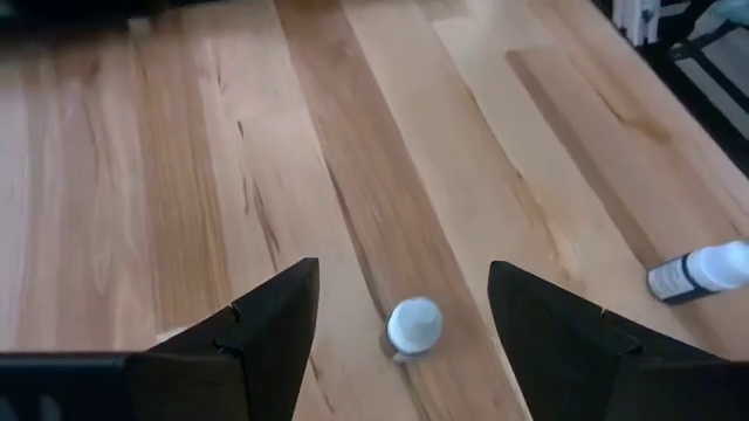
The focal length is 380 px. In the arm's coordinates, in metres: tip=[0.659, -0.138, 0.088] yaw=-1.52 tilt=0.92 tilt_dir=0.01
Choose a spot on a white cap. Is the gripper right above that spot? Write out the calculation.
White cap: at (414, 322)
Going straight down, the gripper lands at: (405, 302)
Gap right in the image: about 0.003 m
Gap up in the image: about -0.007 m
Image right, in the arm's axes = (cos(yaw), sin(yaw)) = (cos(-1.52), sin(-1.52)) = (0.051, -0.999)
Image up, in the arm's axes = (-sin(yaw), cos(yaw)) = (0.999, 0.051)
Move = gap right * image right + gap up * image up = 0.003 * (0.051, -0.999) + (-0.007) * (0.999, 0.051) = (-0.007, -0.003) m
Goal = tip + move = (0.659, -0.138) + (-0.007, -0.003) = (0.652, -0.141) m
Distance to move = sqrt((-0.007)^2 + (-0.003)^2) = 0.008 m
Lined up (within 0.02 m)? 0.008 < 0.02, so yes
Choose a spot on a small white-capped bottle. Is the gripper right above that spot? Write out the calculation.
Small white-capped bottle: at (708, 270)
Going straight down, the gripper lands at: (405, 302)
Gap right in the image: about 0.124 m
Gap up in the image: about 0.019 m
Image right, in the arm's axes = (cos(yaw), sin(yaw)) = (cos(-1.52), sin(-1.52)) = (0.051, -0.999)
Image up, in the arm's axes = (-sin(yaw), cos(yaw)) = (0.999, 0.051)
Move = gap right * image right + gap up * image up = 0.124 * (0.051, -0.999) + 0.019 * (0.999, 0.051) = (0.025, -0.123) m
Goal = tip + move = (0.659, -0.138) + (0.025, -0.123) = (0.684, -0.261) m
Distance to move = sqrt(0.025^2 + (-0.123)^2) = 0.126 m
Lined up (within 0.02 m)? 0.126 >= 0.02, so no
